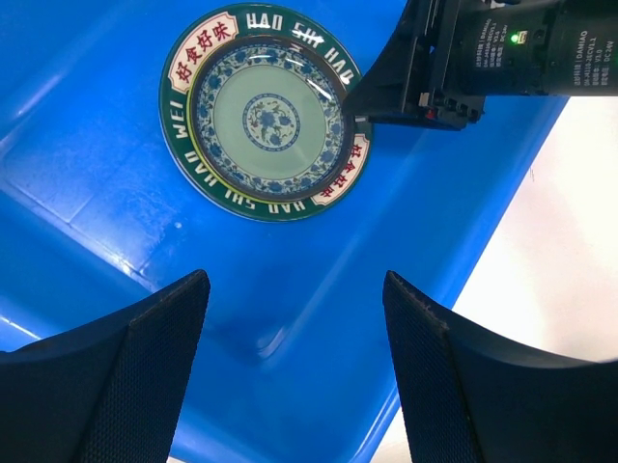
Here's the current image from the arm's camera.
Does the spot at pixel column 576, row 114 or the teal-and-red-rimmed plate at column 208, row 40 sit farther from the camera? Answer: The spot at pixel column 576, row 114
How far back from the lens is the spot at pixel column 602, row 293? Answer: ~547 mm
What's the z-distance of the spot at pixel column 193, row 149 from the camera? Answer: ~314 mm
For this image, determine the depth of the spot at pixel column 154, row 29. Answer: ~337 mm
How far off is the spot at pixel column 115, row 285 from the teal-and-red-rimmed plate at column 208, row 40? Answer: ~221 mm
